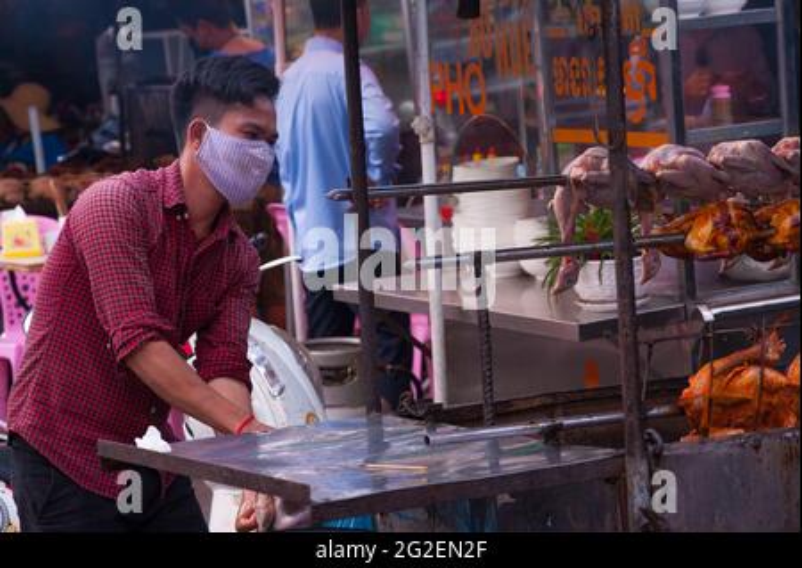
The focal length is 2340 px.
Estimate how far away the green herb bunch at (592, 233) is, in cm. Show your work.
Endpoints: (545, 263), (637, 220)
Actual span: about 32.9 cm
Apparent span = sqrt((637 - 545)^2 + (263 - 220)^2) = 102 px
Distance from the camera = focal length * actual span / apparent span = 2340 * 32.9 / 102 = 754.8 cm
